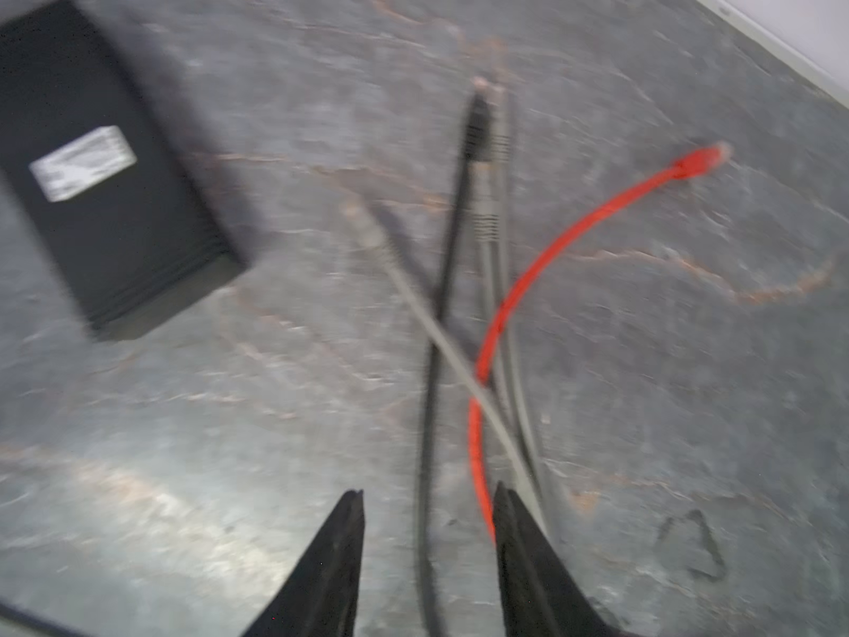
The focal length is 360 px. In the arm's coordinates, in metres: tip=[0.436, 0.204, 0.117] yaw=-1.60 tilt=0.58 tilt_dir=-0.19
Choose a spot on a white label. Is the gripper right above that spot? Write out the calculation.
White label: at (96, 155)
Where the gripper would land: (405, 424)
Gap right in the image ~ -0.146 m
Gap up in the image ~ 0.123 m
Image right, in the arm's axes = (cos(yaw), sin(yaw)) = (cos(-1.60), sin(-1.60)) = (-0.029, -1.000)
Image up, in the arm's axes = (-sin(yaw), cos(yaw)) = (1.000, -0.029)
Move = gap right * image right + gap up * image up = -0.146 * (-0.029, -1.000) + 0.123 * (1.000, -0.029) = (0.127, 0.142) m
New position = tip + move = (0.436, 0.204) + (0.127, 0.142) = (0.563, 0.346) m
Length of the move = sqrt(0.127**2 + 0.142**2) = 0.191 m
Lined up (within 0.02 m)? 0.191 >= 0.02, so no
